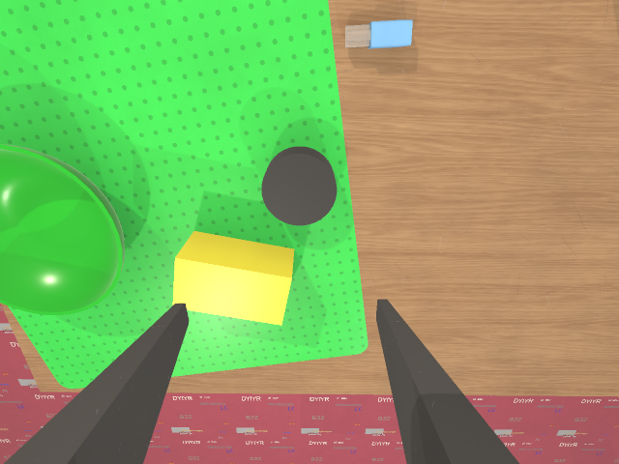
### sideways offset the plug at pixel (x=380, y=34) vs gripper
Right: 55 millimetres.

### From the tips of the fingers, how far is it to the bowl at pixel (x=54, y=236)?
~249 millimetres.

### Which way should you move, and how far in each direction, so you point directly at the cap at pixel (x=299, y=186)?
Right: 5 millimetres, up: 5 millimetres.

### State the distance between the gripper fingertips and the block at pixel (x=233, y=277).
~129 millimetres.

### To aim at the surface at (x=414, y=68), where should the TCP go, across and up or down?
Right: 82 millimetres, up: 79 millimetres.

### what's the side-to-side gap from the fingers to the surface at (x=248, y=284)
Left: 33 millimetres.

